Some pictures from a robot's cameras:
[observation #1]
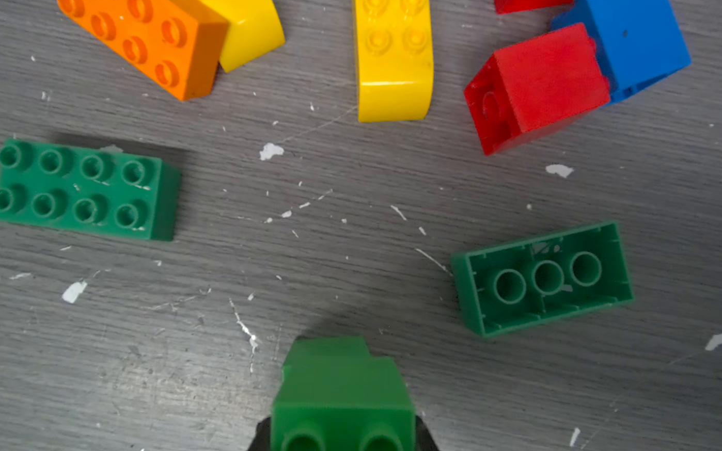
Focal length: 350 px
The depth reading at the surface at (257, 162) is 0.158 m.
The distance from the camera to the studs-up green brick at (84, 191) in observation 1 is 0.134 m.
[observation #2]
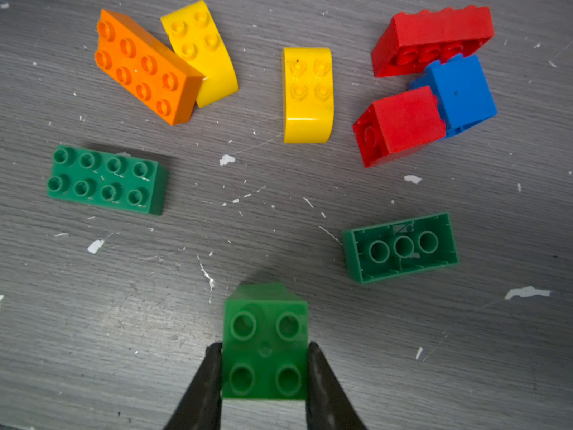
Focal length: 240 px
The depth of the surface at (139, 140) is 0.162 m.
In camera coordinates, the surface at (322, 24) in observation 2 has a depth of 0.184 m.
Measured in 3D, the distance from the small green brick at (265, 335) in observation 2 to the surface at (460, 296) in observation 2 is 0.162 m.
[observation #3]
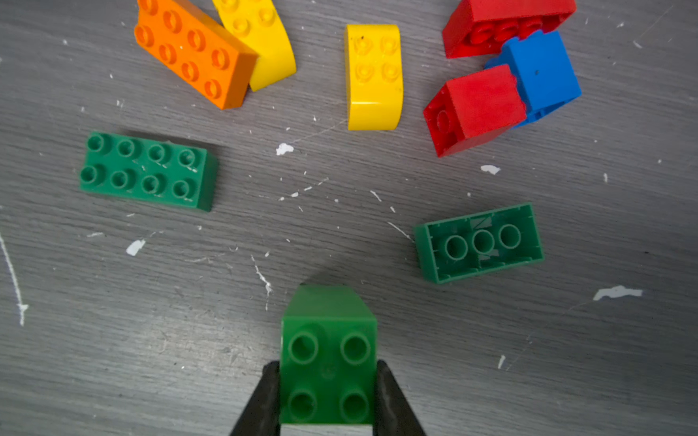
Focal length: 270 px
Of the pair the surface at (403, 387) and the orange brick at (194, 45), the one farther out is the surface at (403, 387).
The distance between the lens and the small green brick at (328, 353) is 0.083 m.
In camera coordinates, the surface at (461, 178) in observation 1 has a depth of 0.164 m.
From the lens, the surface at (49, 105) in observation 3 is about 0.149 m away.
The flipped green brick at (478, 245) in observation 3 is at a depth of 0.157 m.
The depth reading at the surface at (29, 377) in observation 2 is 0.142 m.
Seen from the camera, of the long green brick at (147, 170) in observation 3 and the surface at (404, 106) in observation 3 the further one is the surface at (404, 106) in observation 3.
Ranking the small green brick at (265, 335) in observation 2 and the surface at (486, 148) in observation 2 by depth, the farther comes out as the surface at (486, 148) in observation 2.
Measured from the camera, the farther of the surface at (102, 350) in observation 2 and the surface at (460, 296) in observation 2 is the surface at (460, 296) in observation 2.
